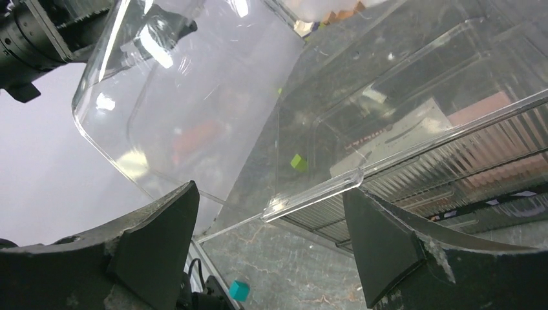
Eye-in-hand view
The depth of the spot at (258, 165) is 71.8 centimeters.
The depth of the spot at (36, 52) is 26.8 centimeters.
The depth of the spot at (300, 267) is 44.8 centimeters.
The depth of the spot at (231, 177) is 85.6 centimeters.
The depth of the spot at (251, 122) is 86.6 centimeters.
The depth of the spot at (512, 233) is 26.4 centimeters.
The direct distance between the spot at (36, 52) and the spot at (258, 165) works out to 50.5 centimeters.
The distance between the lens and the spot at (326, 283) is 39.7 centimeters.
